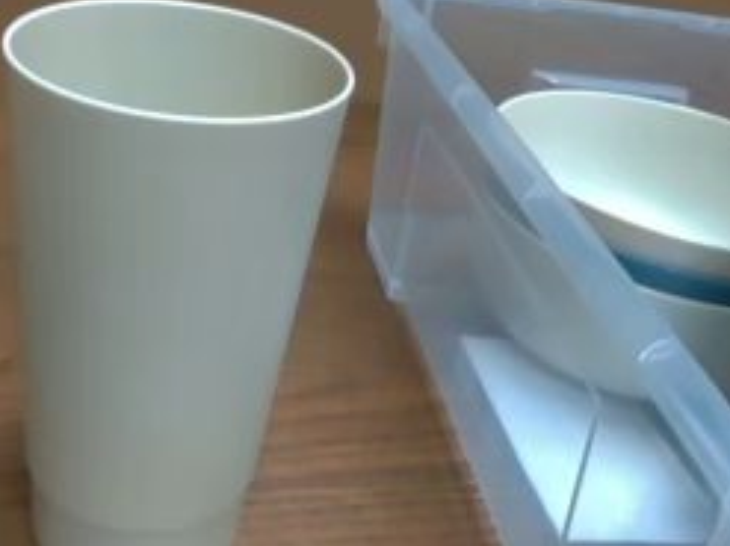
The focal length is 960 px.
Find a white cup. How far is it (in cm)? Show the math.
Position in the image: (169, 405)
Opposite edges: (24, 303), (299, 287)
Size in the image = sqrt((299 - 24)**2 + (303 - 287)**2) = 275 px
True size ~ 7.3 cm
Depth = focal length * true size / size in the image = 960 * 7.3 / 275 = 25.5 cm
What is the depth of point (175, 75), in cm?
28.6
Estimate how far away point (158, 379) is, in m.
0.250
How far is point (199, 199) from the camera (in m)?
0.220
